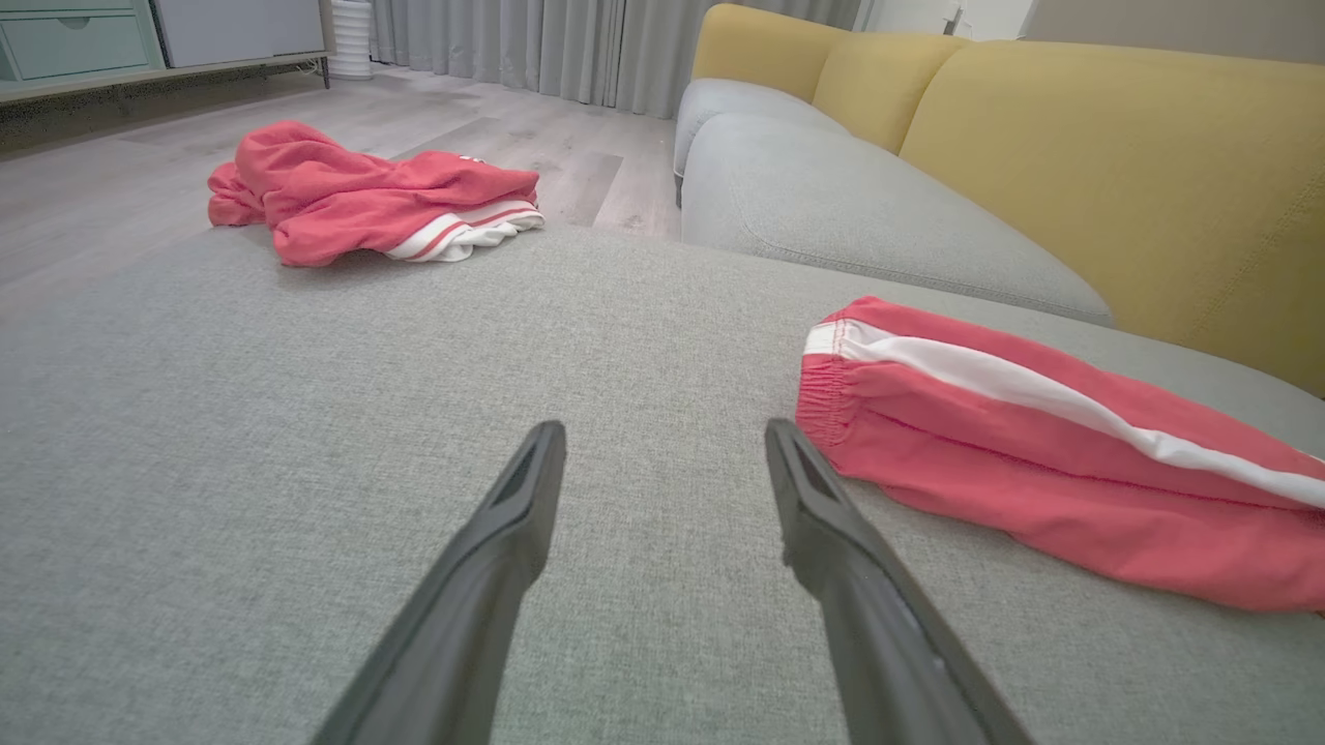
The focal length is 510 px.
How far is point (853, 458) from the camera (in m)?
0.215
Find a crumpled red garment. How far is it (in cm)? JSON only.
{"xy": [373, 196], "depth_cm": 30.5}
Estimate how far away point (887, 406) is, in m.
0.210
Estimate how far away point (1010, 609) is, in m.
0.186
